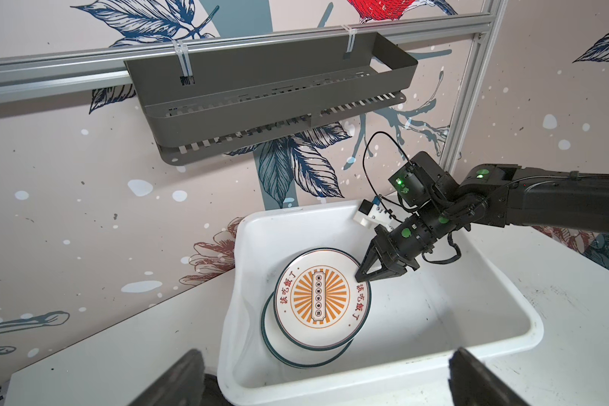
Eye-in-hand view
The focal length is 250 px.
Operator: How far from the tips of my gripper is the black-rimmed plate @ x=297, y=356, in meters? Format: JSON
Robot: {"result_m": 0.385}
